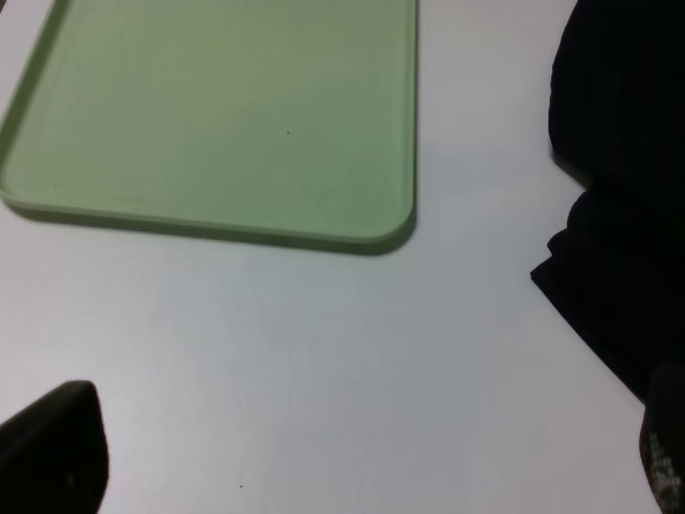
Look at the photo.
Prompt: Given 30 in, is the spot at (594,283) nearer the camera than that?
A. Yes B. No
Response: A. Yes

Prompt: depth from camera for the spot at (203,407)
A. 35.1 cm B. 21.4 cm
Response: A. 35.1 cm

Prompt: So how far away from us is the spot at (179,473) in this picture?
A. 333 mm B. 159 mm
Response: A. 333 mm

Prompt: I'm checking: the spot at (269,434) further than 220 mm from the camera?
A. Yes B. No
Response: A. Yes

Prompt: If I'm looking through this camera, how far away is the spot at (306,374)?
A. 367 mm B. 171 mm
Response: A. 367 mm

